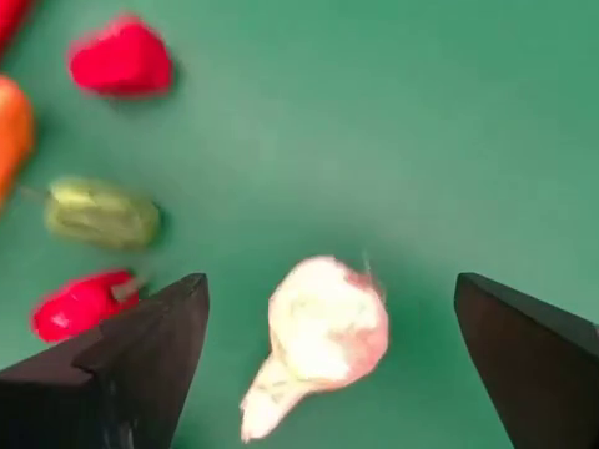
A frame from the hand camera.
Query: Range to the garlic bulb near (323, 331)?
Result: About 12 centimetres
